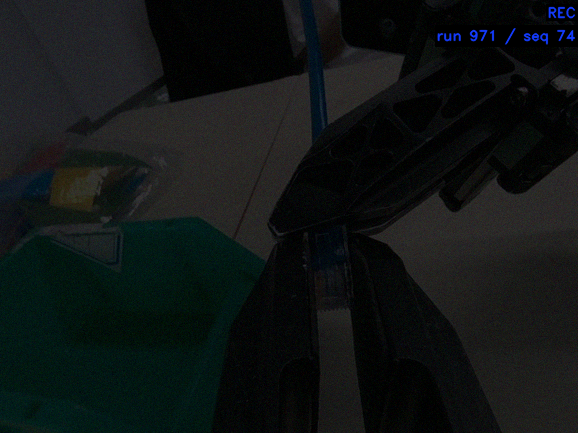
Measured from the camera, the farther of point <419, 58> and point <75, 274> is point <75, 274>.
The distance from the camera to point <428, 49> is 11.3 cm.
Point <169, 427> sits 14.4 cm from the camera.
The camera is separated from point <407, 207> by 8.9 cm.
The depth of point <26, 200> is 33.3 cm.
